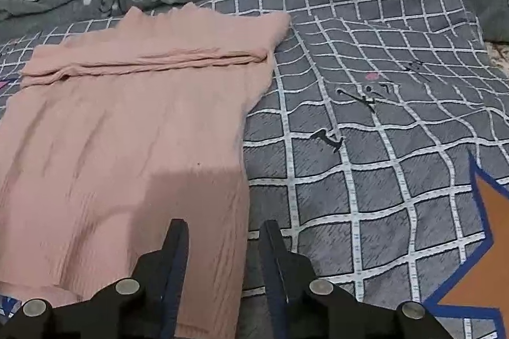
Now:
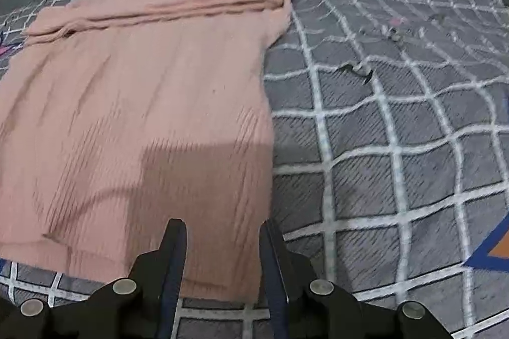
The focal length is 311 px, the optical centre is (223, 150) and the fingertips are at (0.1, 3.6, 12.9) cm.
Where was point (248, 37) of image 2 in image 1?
[232, 95]
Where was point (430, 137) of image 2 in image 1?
[389, 203]
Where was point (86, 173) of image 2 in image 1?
[89, 231]
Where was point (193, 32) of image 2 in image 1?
[181, 86]
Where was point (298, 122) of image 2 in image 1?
[273, 189]
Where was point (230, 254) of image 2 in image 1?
[212, 302]
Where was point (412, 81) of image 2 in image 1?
[379, 146]
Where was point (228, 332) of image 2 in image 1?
out of view
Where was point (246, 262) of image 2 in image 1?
[226, 309]
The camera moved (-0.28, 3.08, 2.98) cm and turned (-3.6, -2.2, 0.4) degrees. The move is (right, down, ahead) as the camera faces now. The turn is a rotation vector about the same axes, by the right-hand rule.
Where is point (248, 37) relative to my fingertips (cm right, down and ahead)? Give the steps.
In image 1: (232, 95)
Lens distortion: too large to triangulate
Depth ~ 24.9 cm
Right of the camera ~ 2.1 cm
Down from the camera ~ -9.5 cm
From the fingertips = (right, down, depth) - fingertips = (2.1, -9.5, 24.9) - (0.1, 3.6, 12.9) = (2.0, -13.1, 12.0) cm
Between the fingers? no
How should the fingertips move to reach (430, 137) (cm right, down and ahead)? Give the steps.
In image 1: (389, 203)
Lens distortion: too large to triangulate
Depth ~ 15.3 cm
Right of the camera ~ 12.1 cm
Down from the camera ~ -0.8 cm
From the fingertips = (right, down, depth) - fingertips = (12.1, -0.8, 15.3) - (0.1, 3.6, 12.9) = (12.0, -4.4, 2.4) cm
Between the fingers? no
